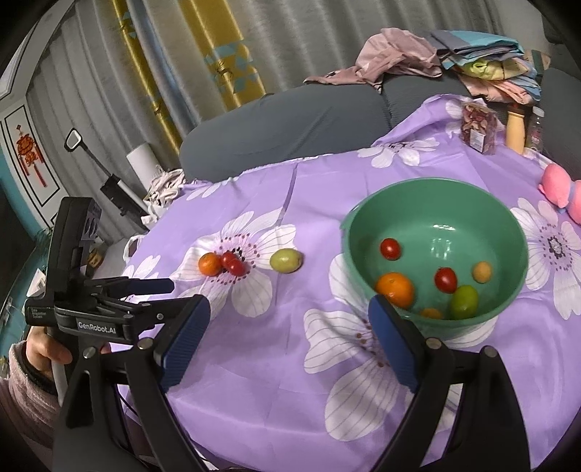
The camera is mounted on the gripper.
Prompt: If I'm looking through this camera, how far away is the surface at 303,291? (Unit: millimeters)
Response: 272 millimeters

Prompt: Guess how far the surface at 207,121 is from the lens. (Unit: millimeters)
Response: 750 millimeters

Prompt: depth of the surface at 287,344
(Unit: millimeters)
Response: 226 millimeters

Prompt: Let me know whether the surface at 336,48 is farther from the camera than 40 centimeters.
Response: yes

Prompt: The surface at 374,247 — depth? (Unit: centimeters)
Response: 27.4 centimeters

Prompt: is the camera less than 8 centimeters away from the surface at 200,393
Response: no

